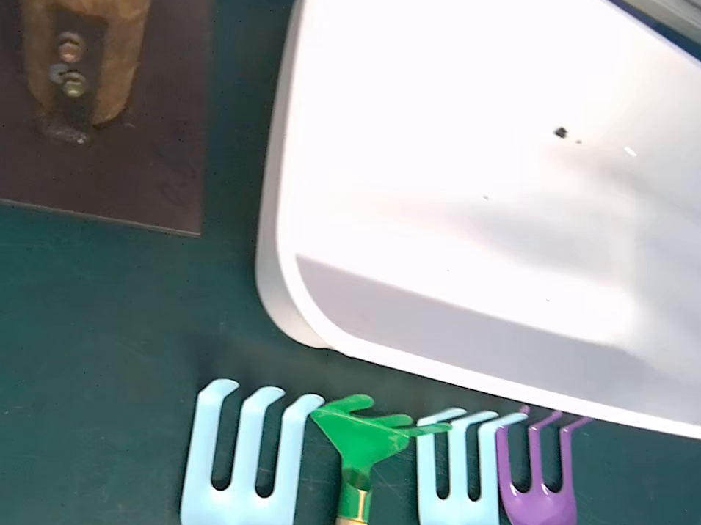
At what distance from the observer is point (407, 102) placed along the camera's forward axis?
1.192 feet

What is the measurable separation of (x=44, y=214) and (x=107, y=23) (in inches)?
3.86

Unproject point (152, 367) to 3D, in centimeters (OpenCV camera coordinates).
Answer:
(-10.6, 5.3, 24.3)

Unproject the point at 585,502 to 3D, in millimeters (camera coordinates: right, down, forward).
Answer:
(170, 169, 390)

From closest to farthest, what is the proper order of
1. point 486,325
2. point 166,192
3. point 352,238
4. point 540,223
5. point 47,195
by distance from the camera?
point 47,195 < point 166,192 < point 352,238 < point 486,325 < point 540,223

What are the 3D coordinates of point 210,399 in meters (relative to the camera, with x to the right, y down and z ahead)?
(-0.077, 0.070, 0.253)

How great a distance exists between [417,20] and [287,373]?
231mm

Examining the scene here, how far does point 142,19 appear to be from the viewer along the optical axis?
201 mm

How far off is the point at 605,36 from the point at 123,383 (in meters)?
0.376

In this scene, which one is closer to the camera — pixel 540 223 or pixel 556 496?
pixel 556 496

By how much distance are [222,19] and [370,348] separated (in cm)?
20.8

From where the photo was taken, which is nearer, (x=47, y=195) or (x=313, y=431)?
(x=47, y=195)

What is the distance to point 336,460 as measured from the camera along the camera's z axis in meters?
0.289

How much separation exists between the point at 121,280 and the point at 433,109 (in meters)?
0.241

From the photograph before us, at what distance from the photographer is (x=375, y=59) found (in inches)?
13.94

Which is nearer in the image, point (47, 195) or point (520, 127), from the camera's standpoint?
point (47, 195)

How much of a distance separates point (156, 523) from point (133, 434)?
1.78 inches

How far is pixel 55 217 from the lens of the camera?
233mm

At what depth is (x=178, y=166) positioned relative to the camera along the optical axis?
0.272m

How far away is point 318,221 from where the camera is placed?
1.012 feet

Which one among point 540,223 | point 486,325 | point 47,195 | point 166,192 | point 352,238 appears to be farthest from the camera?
point 540,223

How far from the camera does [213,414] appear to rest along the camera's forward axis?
0.828 feet

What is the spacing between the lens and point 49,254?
22.8 centimetres
